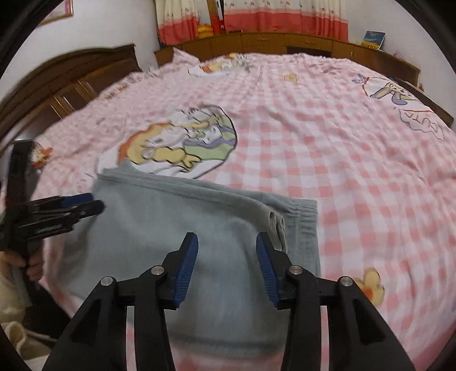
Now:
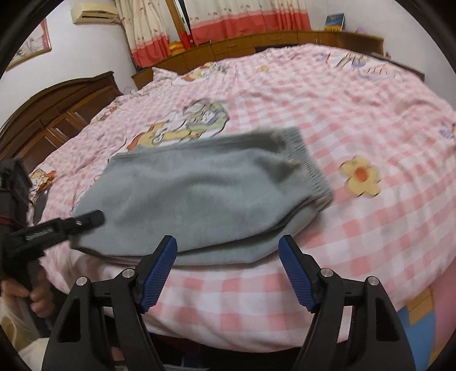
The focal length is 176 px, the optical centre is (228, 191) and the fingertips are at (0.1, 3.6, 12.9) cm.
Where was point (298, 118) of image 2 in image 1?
[320, 172]
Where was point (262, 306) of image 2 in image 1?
out of view
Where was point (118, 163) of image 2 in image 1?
[104, 185]
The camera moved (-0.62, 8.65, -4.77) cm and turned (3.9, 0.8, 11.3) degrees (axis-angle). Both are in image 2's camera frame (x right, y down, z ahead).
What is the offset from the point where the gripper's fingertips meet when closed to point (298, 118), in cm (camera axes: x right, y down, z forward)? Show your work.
Same point in image 1: (320, 172)
Lens distortion: too large to triangulate
Estimated depth: about 24.9 cm
Right of the camera: about 11.4 cm
Down from the camera: about -11.9 cm
From the fingertips = (right, down, depth) - fingertips = (11.4, -11.9, 24.9) - (0.1, 3.6, 12.9) = (11.3, -15.5, 12.0) cm
If I closed now, would that point be between the fingertips? no
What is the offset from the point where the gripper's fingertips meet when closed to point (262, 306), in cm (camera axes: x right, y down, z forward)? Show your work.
Same point in image 1: out of view, so can't triangulate
Estimated depth: about 10.9 cm
Right of the camera: about 2.6 cm
Down from the camera: about 8.5 cm
From the fingertips = (right, down, depth) - fingertips = (2.6, 8.5, 10.9) - (0.1, 3.6, 12.9) = (2.5, 4.9, -2.0) cm
If I closed now, would that point be between the fingertips? no
